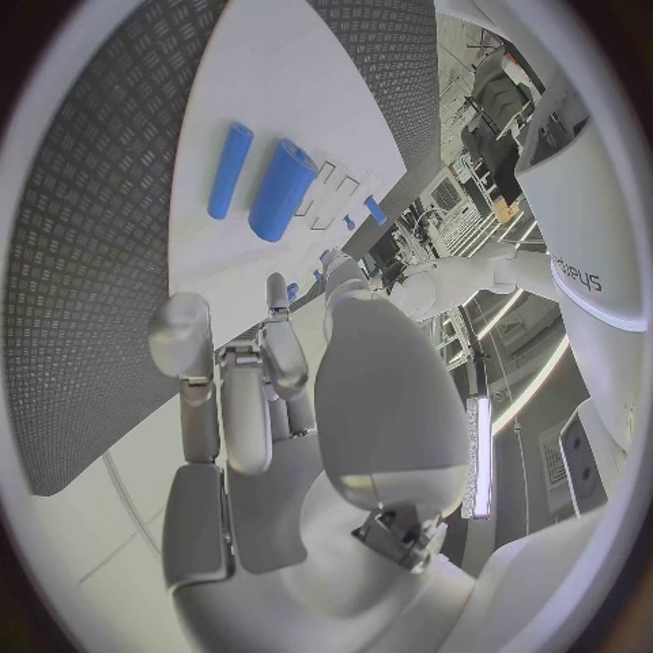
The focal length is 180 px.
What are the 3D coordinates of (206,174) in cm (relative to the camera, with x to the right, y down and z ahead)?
(-7.1, -7.5, 8.5)

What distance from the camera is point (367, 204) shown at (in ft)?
0.900

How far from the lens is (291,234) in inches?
8.53

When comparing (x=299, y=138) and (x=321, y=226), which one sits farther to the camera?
(x=321, y=226)

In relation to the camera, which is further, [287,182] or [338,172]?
[338,172]

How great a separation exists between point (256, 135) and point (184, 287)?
0.403 feet

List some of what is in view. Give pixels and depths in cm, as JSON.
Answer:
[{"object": "thick blue cylinder", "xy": [282, 192], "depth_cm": 11.1}]

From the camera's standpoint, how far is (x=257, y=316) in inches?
14.24

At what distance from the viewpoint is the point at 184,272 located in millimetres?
129

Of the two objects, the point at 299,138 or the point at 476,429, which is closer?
the point at 299,138

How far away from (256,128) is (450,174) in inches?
119.38

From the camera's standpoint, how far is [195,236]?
0.370ft

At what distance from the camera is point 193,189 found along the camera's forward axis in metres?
0.086

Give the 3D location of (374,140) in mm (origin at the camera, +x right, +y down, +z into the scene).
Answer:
(63, -174, 166)

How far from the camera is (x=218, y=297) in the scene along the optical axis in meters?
0.198

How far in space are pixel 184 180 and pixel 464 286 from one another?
525mm

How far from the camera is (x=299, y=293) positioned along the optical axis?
1.591 feet

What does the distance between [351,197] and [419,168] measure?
259 mm
